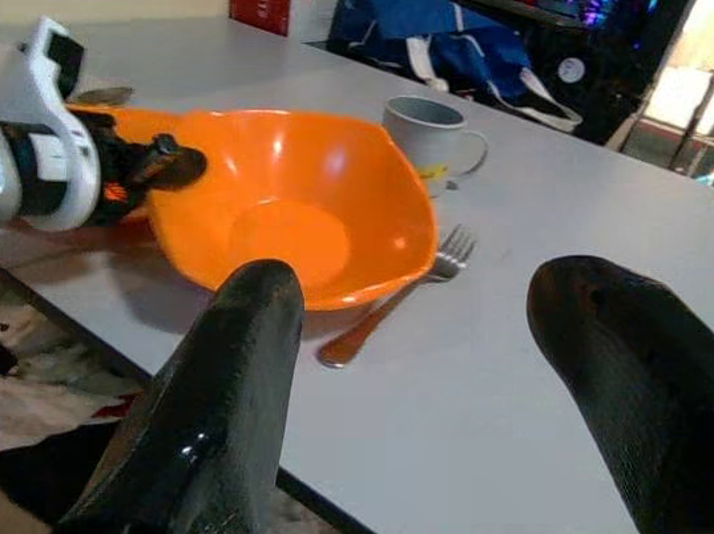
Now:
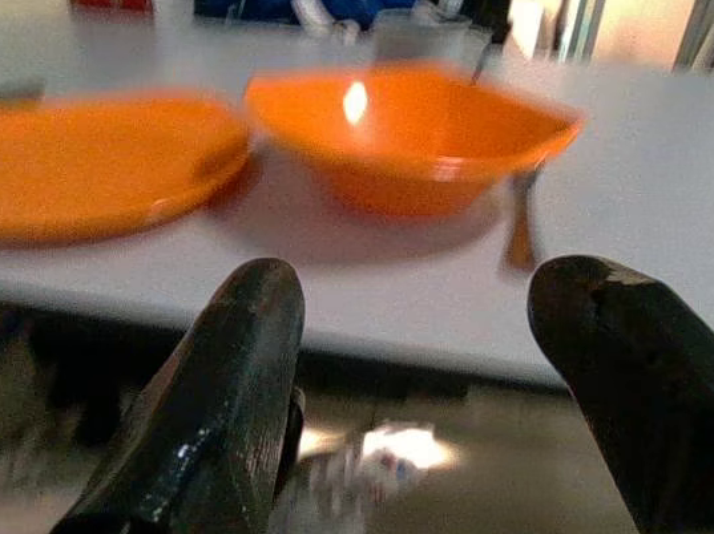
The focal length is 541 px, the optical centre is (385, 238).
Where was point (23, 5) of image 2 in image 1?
[189, 11]
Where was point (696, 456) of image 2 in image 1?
on the gripper
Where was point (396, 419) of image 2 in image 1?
hidden
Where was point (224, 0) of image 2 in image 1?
[348, 35]
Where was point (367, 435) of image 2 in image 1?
hidden
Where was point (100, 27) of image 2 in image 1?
[234, 40]
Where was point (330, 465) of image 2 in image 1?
hidden
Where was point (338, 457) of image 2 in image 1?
hidden
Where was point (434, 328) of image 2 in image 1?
hidden
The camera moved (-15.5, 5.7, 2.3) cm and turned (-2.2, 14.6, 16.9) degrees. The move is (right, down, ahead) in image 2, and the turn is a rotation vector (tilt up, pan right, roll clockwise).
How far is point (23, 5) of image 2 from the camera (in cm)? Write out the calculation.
Same point in image 1: (189, 11)
Lens distortion: small
With the camera's turn undone = (189, 11) rotated by (2.2, -14.6, -16.9) degrees = (-66, 49)
Disparity in x = -66 − 23 = -89 px
Pixels from centre = -66 − 385 = -451 px
Depth = (focal length × move right − pixels from centre × move ahead) / disparity = (541 × (-15.5) − (-451) × 2.3) / (-89) = (-8385.5 − (-1037.3)) / (-89) = -7348.2 / (-89) = 82.6 cm
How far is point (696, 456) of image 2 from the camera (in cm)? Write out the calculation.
Same point in image 1: it moves with the camera, so can't triangulate
Estimated depth ≈ 6.3 cm
